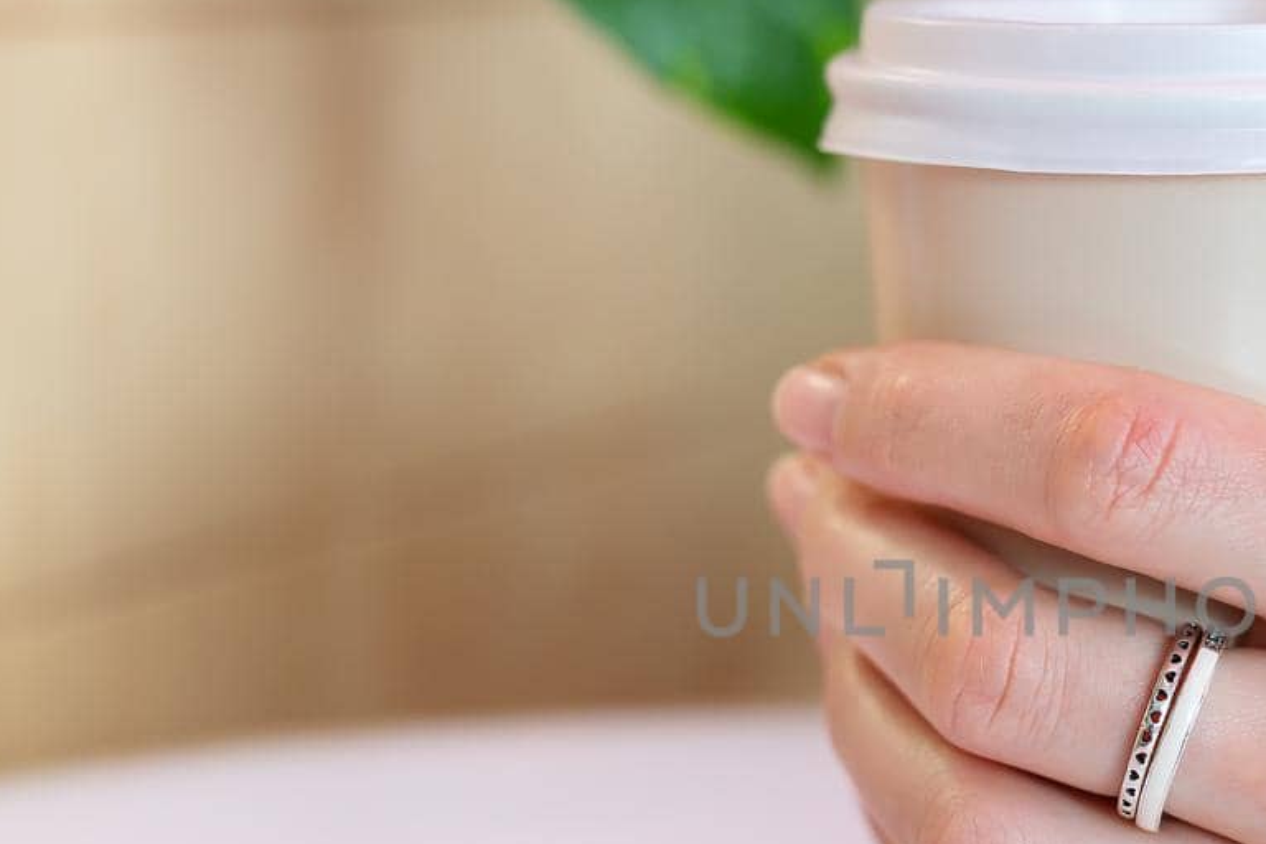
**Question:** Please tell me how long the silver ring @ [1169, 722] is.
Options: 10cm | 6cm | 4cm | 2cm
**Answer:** 2cm

